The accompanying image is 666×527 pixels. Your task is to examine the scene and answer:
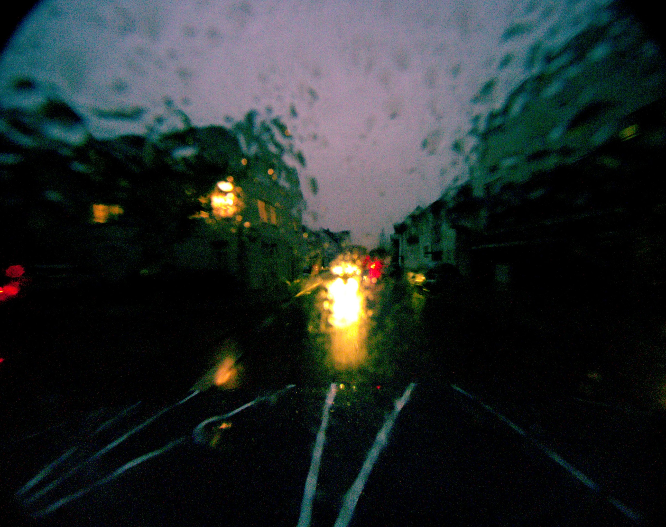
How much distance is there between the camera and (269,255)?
47.7ft

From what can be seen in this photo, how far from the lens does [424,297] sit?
35.8 feet

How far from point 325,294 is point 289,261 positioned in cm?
603

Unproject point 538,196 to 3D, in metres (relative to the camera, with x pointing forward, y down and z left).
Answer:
(9.03, -2.66, -7.89)

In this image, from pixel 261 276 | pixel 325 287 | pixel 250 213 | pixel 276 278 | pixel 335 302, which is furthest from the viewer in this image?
pixel 325 287

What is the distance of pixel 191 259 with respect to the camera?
1287 centimetres

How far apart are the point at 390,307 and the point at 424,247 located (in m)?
21.1

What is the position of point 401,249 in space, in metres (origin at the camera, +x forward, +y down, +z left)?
(40.88, -2.96, -11.74)

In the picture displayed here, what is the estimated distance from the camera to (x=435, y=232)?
23754 millimetres

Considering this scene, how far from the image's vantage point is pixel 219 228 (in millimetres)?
12476

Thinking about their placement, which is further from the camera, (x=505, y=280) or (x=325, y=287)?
(x=325, y=287)

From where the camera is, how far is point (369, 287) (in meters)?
15.7

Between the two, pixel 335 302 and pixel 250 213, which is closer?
pixel 335 302

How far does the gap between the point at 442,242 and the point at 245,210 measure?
18.0 meters

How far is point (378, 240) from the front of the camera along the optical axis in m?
35.1

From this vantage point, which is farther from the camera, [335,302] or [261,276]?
[261,276]

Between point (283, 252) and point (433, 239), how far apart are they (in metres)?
15.8

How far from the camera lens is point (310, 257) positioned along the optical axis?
57.3 m

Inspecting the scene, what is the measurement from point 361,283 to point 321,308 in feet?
33.4

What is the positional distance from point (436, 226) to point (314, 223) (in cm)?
5851

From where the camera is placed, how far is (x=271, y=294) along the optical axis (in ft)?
41.7

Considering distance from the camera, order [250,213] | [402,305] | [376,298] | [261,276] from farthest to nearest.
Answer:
[261,276] → [250,213] → [376,298] → [402,305]

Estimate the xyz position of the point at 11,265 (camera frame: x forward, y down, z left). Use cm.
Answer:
(1072, -2, 1478)
